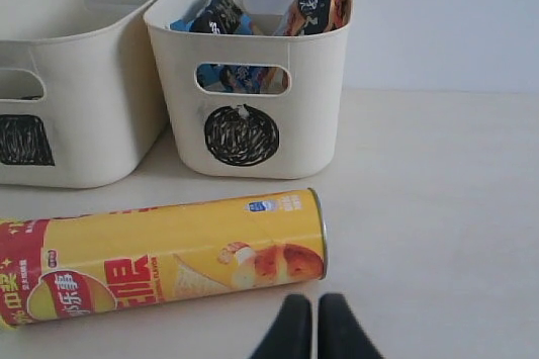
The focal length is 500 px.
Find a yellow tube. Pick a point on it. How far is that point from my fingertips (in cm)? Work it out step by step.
Where the fingertips would meet: at (319, 327), depth ≈ 12.0 cm
Yellow tube: at (172, 263), depth ≈ 31.8 cm
Forward = object depth - fingertip depth = 31.8 - 12.0 = 19.8 cm
Right of the fingertips ≈ -9.5 cm
Down from the fingertips ≈ 1.2 cm
Distance = √(forward² + right² + down²) = √(19.8² + (-9.5)² + 1.2²) = 22.0 cm
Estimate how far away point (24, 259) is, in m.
0.303
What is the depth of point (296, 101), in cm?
42.6
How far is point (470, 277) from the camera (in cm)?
38.0
